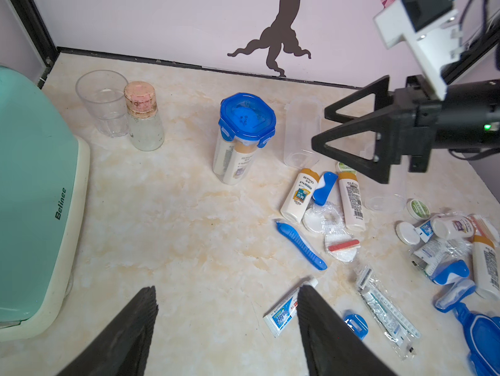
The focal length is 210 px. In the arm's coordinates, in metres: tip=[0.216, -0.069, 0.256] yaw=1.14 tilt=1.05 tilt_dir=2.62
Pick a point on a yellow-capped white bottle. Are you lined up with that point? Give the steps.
Yellow-capped white bottle: at (242, 159)
Where the gripper would land, going straight down: (197, 316)
Error right in the picture: about 0.054 m
Error up in the picture: about 0.202 m
Picture right, in the arm's axes = (cos(yaw), sin(yaw)) = (cos(1.14), sin(1.14)) = (0.418, 0.909)
Picture up, in the arm's axes = (-sin(yaw), cos(yaw)) = (-0.909, 0.418)
Move = error right * picture right + error up * picture up = 0.054 * (0.418, 0.909) + 0.202 * (-0.909, 0.418) = (-0.161, 0.134) m
Target = tip + move = (0.216, -0.069) + (-0.161, 0.134) = (0.055, 0.065) m
Distance to move = sqrt((-0.161)^2 + 0.134^2) = 0.209 m
Lined up (within 0.02 m)? 0.209 >= 0.02, so no
